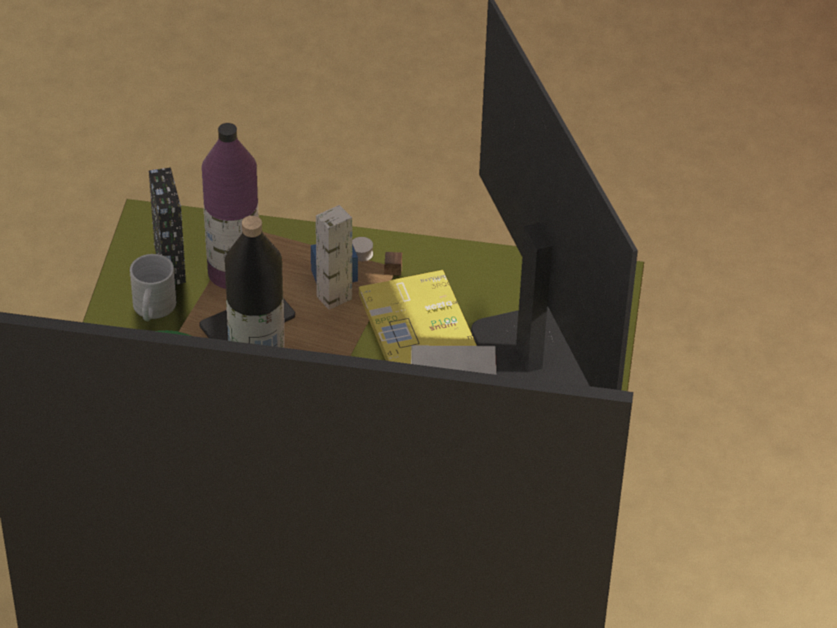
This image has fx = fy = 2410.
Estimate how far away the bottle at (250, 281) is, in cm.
370.1
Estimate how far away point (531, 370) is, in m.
3.832
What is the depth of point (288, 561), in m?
3.550
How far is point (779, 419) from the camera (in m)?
4.834
